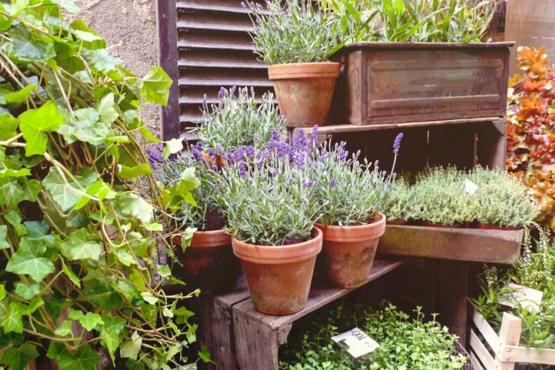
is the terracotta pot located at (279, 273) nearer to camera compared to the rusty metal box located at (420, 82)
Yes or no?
Yes
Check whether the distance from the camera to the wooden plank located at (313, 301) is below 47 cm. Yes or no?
No
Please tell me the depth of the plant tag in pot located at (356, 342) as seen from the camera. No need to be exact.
About 118 cm from the camera.
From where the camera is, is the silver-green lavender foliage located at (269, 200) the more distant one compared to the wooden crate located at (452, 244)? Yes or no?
No
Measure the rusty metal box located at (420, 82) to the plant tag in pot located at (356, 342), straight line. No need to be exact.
Approximately 56 cm.
